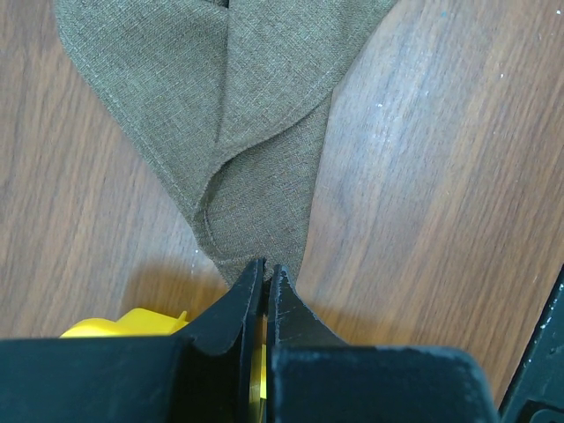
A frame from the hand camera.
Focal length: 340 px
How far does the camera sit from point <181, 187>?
8.3 inches
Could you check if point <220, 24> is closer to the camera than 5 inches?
no
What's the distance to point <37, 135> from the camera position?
8.3 inches
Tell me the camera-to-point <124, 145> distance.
8.4 inches
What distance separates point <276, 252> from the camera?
8.4 inches
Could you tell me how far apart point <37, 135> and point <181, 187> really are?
3.8 inches
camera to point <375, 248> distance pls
8.9 inches
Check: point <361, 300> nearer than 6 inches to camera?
no
